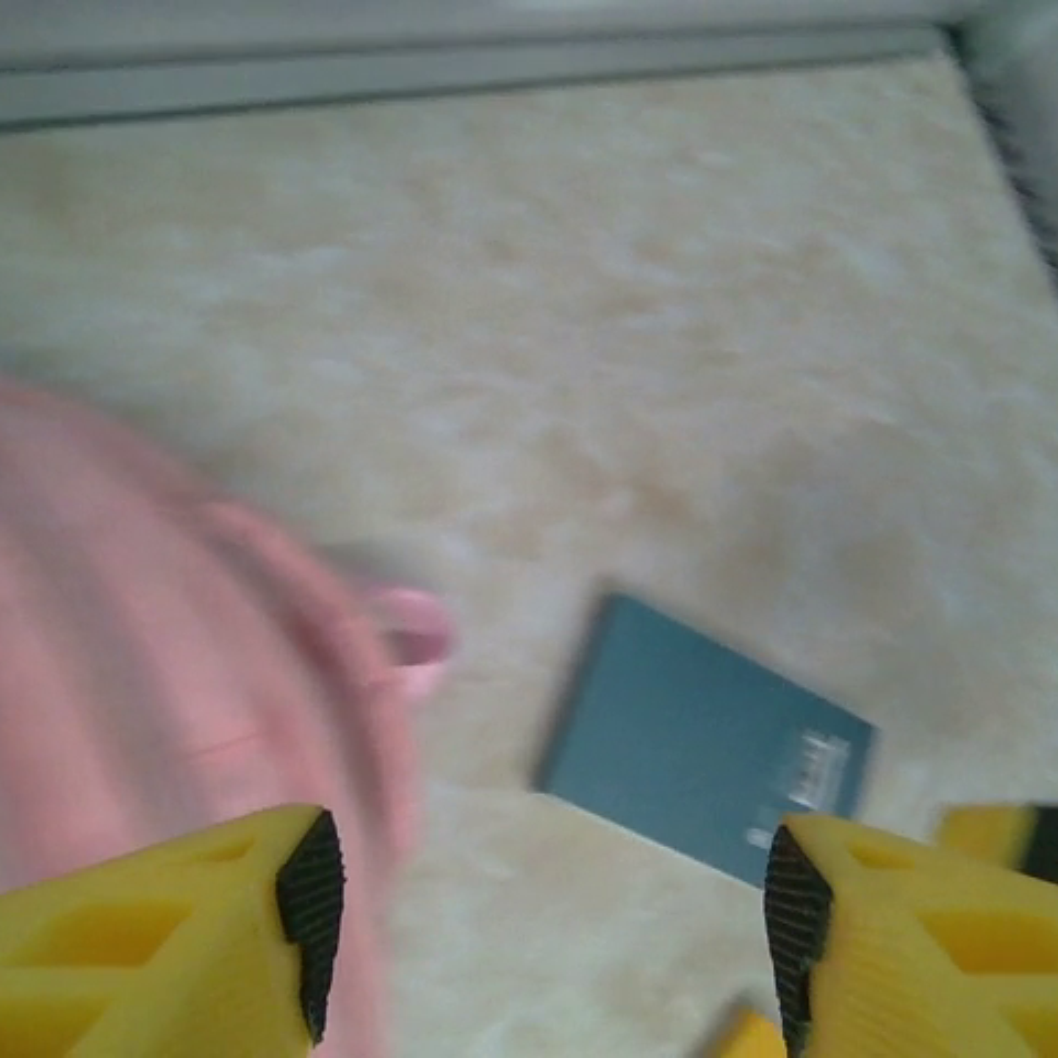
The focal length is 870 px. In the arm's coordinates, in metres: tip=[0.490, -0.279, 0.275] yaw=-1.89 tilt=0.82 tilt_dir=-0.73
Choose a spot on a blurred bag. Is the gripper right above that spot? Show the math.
Blurred bag: at (58, 664)
Where the gripper would land: (281, 800)
Offset right in the image: about -0.068 m
Offset up in the image: about 0.034 m
Image right, in the arm's axes = (cos(yaw), sin(yaw)) = (cos(-1.89), sin(-1.89)) = (-0.314, -0.949)
Image up, in the arm's axes = (-sin(yaw), cos(yaw)) = (0.949, -0.314)
Move = offset right * image right + offset up * image up = -0.068 * (-0.314, -0.949) + 0.034 * (0.949, -0.314) = (0.054, 0.054) m
Target = tip + move = (0.490, -0.279) + (0.054, 0.054) = (0.544, -0.225) m
Length of the move = sqrt(0.054^2 + 0.054^2) = 0.076 m
Lined up (within 0.02 m)? 0.076 >= 0.02, so no
